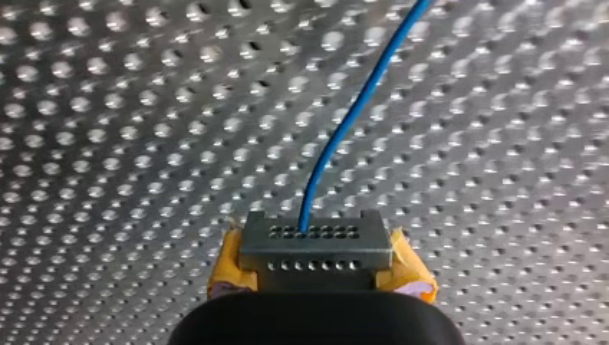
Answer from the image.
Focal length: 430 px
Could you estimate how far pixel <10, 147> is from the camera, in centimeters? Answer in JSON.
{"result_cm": 25.7}

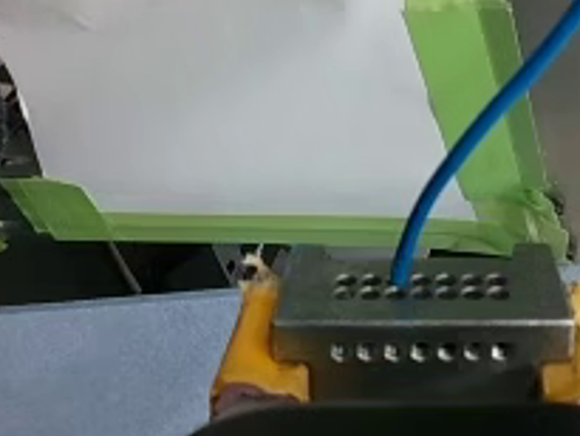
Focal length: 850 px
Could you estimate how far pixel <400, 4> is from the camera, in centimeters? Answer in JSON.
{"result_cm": 33.0}

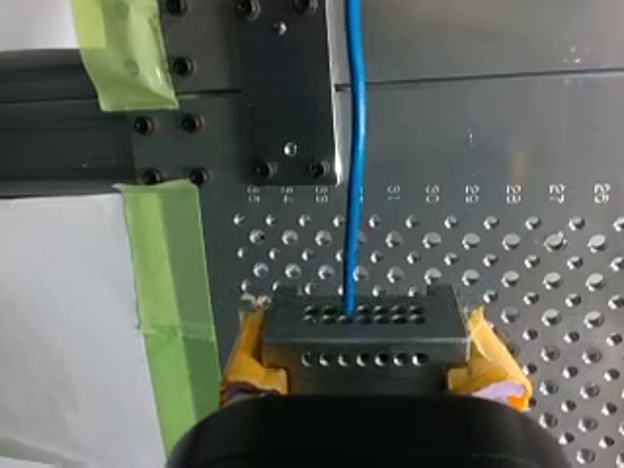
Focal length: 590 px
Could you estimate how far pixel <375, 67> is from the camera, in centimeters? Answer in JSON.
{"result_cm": 29.1}

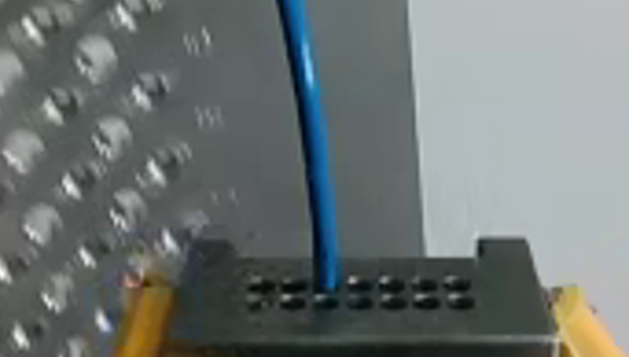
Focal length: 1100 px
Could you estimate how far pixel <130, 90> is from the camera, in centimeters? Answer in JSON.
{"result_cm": 25.3}

